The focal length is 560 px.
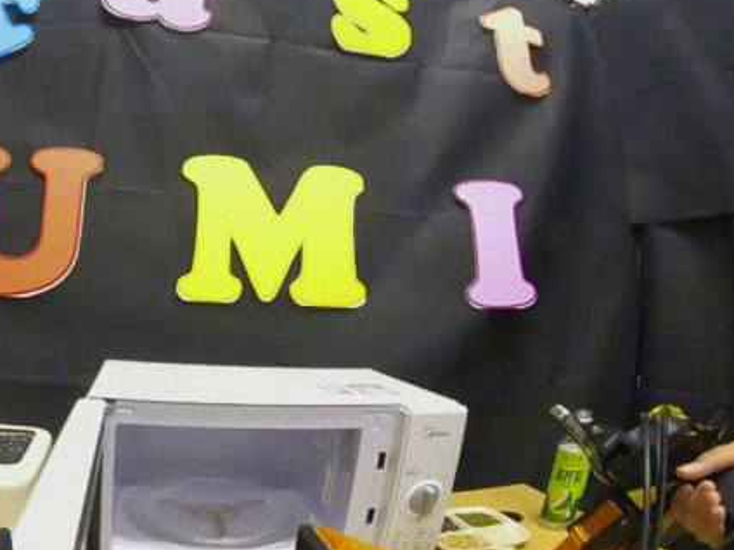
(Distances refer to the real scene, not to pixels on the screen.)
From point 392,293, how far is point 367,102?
1.369 ft

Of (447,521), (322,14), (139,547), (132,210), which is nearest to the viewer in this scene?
(139,547)

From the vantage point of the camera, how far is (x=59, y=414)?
75.1 cm

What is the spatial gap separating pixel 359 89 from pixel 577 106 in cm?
56.1

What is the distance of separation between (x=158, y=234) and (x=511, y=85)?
860 mm

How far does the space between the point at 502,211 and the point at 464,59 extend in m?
0.39

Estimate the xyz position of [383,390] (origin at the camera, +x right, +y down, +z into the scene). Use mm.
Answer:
(24, 149, 635)

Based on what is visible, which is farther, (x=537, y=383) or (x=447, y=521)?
(x=537, y=383)

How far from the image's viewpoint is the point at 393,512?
0.54 m

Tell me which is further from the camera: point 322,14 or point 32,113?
point 322,14

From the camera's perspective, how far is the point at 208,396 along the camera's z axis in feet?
1.68

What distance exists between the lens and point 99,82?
2.710 ft

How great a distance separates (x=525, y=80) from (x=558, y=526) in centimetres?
101.7

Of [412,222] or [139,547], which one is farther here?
[412,222]

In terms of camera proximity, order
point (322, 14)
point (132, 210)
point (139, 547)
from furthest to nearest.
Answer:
1. point (322, 14)
2. point (132, 210)
3. point (139, 547)

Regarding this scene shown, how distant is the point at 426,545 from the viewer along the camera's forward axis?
1.825 feet

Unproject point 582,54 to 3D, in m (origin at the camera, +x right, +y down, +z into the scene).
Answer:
(0.613, -0.627, 1.267)

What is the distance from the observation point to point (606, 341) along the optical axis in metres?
1.15

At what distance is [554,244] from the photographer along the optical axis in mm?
1152

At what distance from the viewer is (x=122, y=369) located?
62.8cm

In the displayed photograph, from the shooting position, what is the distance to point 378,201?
102.9 cm

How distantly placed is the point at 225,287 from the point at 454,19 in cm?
87.3

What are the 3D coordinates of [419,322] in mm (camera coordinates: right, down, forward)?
(100, 97, 1022)
